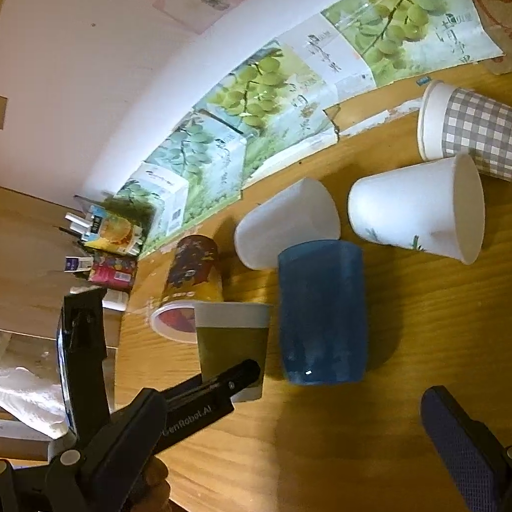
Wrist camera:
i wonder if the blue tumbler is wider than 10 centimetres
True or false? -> false
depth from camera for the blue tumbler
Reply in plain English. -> The blue tumbler sits about 20.9 centimetres away.
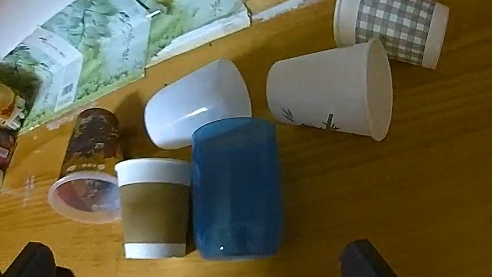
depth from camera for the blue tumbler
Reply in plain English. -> The blue tumbler sits about 24.1 centimetres away.
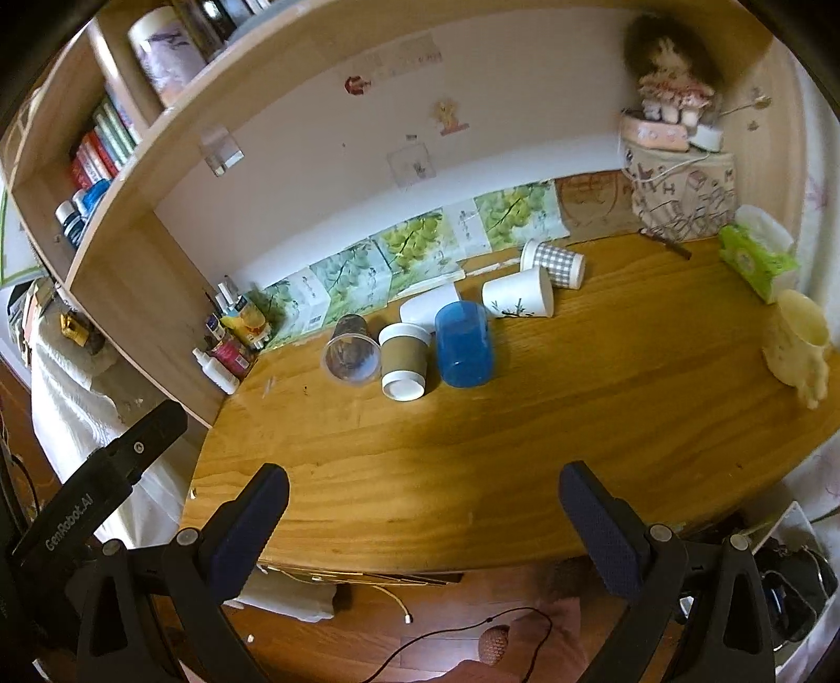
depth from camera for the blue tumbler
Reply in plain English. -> The blue tumbler sits about 36.6 centimetres away.
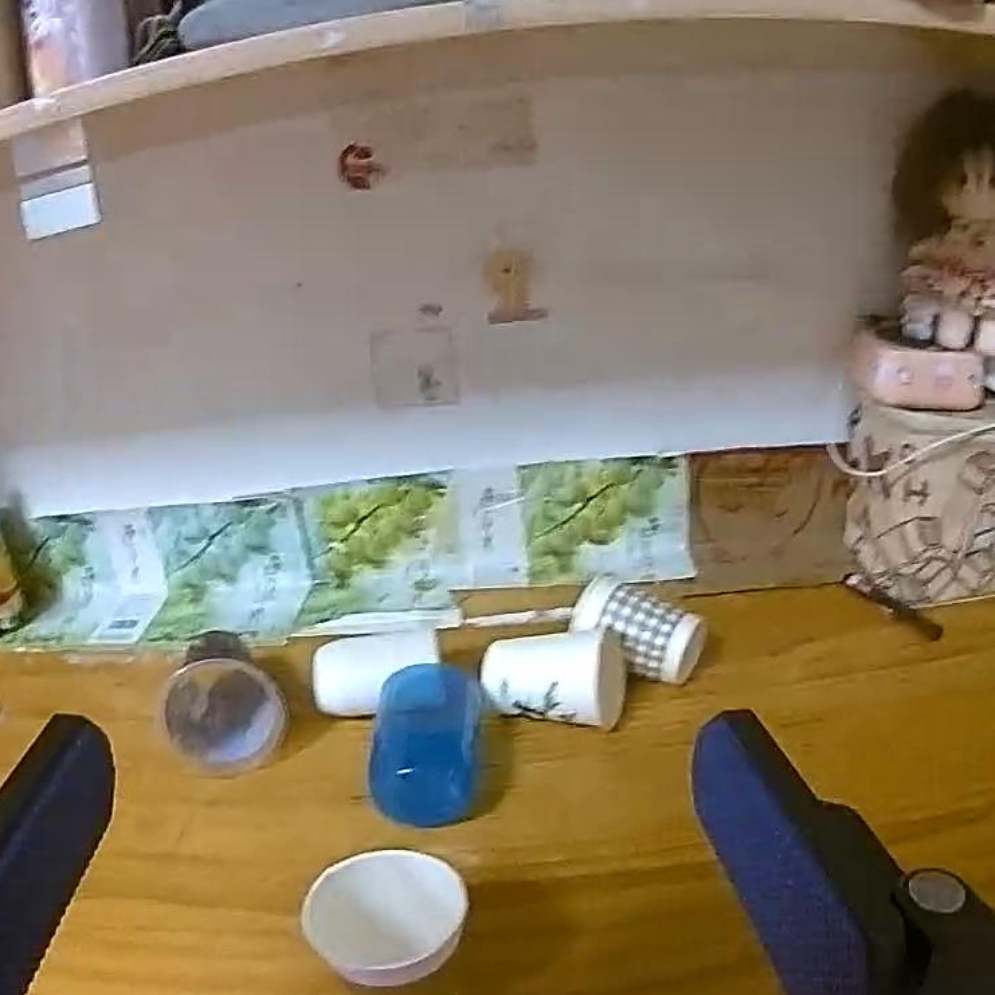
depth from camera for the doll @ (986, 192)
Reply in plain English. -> The doll @ (986, 192) sits about 50.0 centimetres away.
